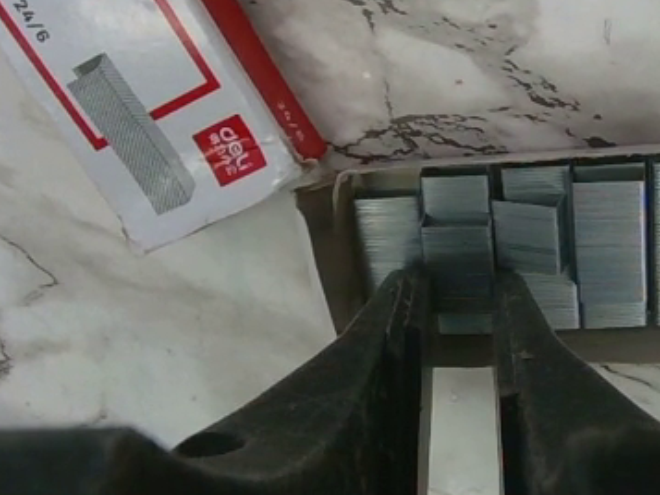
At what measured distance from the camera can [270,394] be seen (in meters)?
0.095

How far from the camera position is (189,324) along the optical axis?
181 mm

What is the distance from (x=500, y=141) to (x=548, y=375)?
6.3 cm

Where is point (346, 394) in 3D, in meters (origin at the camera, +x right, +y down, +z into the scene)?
(0.002, 0.016, 0.090)

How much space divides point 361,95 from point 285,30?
0.017 meters

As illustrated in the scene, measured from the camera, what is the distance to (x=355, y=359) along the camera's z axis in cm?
10.1

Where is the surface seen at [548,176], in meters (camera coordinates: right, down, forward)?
(0.037, -0.012, 0.134)

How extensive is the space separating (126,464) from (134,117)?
0.111m

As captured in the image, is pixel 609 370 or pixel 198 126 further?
pixel 609 370

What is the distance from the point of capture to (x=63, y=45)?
0.138 metres

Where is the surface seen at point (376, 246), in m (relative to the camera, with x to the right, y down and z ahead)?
(0.009, 0.000, 0.149)

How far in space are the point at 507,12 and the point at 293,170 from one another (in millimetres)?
45

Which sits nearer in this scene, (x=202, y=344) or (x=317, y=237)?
(x=317, y=237)

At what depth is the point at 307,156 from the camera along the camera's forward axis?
0.461ft

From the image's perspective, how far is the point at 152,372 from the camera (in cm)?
19.0

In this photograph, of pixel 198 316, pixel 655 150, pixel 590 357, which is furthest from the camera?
pixel 198 316

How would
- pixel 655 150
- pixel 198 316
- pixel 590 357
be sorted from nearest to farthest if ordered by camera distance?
pixel 655 150
pixel 590 357
pixel 198 316

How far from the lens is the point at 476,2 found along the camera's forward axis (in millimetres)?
133

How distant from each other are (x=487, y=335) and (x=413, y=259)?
0.80 inches

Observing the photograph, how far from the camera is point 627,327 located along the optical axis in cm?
14.6

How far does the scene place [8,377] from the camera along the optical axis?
0.658 ft

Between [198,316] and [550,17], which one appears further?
[198,316]

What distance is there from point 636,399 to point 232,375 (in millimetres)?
88
